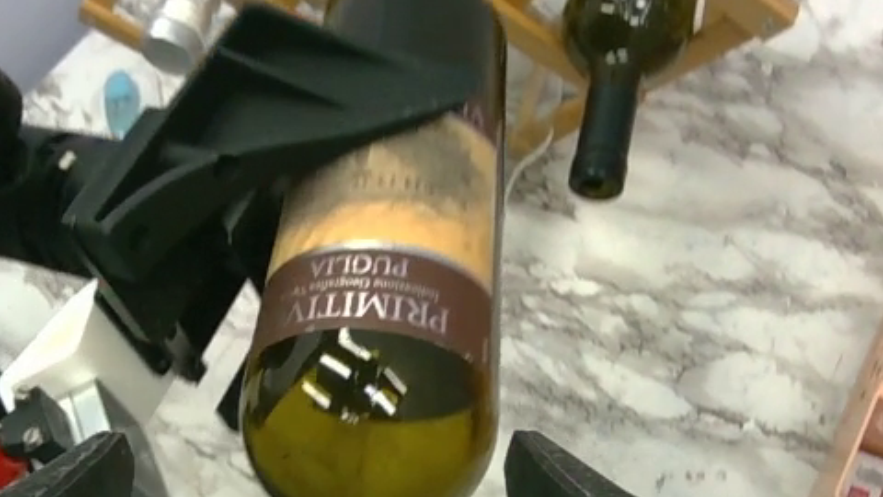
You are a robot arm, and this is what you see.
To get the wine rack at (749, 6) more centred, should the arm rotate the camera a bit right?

yes

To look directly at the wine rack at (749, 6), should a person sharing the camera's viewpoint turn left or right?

right

